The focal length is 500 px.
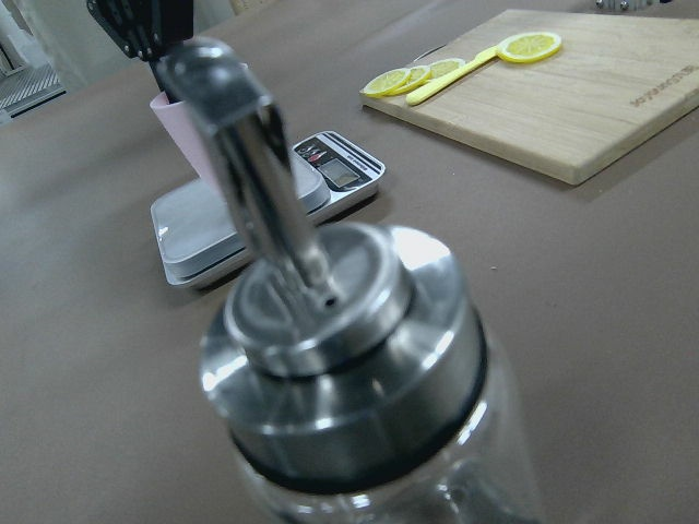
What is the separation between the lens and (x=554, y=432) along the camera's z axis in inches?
9.06

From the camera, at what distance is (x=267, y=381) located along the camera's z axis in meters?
0.159

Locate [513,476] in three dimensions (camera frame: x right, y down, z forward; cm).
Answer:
(7.1, 9.4, 21.9)

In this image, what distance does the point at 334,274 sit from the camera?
6.50 inches

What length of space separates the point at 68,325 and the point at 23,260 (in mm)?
210

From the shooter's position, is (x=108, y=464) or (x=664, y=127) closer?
(x=108, y=464)

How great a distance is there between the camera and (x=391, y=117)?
0.561m

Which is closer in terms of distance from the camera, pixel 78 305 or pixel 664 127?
pixel 664 127

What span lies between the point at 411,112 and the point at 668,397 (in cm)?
36.9

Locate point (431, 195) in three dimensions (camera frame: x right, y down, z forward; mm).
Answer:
(66, -53, 413)

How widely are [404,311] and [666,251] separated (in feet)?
0.689

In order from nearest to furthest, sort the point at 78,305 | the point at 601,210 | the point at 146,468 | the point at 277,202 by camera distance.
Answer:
the point at 277,202 → the point at 146,468 → the point at 601,210 → the point at 78,305

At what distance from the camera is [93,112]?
1095mm

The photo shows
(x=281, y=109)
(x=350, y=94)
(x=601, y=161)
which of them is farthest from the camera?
(x=281, y=109)

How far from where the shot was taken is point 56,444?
0.332 m

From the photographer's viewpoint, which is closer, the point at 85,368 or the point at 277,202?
the point at 277,202

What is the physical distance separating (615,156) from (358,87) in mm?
384

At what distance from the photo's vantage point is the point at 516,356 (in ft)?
0.881

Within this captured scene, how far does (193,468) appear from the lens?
281 mm

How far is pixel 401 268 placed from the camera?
6.48 inches

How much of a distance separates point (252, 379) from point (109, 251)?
17.21 inches

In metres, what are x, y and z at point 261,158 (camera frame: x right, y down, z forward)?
(-0.025, -0.028, 0.141)

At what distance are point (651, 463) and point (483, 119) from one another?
1.051ft
